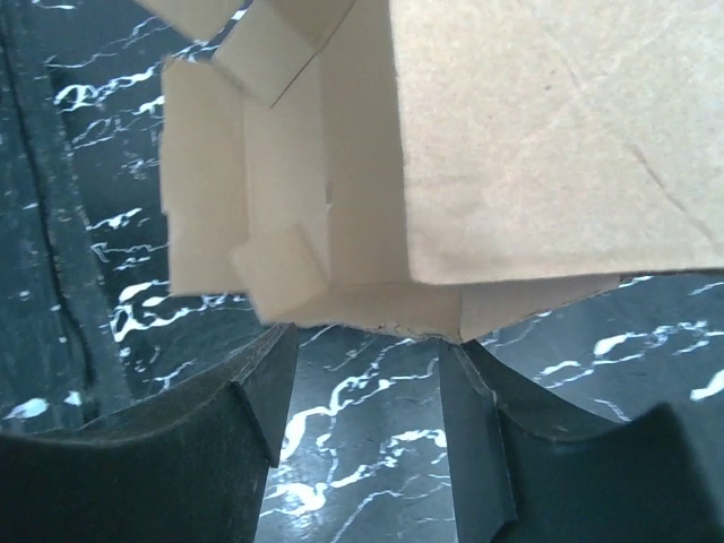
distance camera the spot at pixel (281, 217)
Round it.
38 centimetres.
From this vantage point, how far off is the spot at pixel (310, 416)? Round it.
35 centimetres.
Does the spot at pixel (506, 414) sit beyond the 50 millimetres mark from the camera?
Yes.
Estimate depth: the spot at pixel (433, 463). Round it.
34 centimetres.
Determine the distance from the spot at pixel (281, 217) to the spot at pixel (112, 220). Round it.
15 centimetres.
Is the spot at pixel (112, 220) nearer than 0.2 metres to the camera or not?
No.
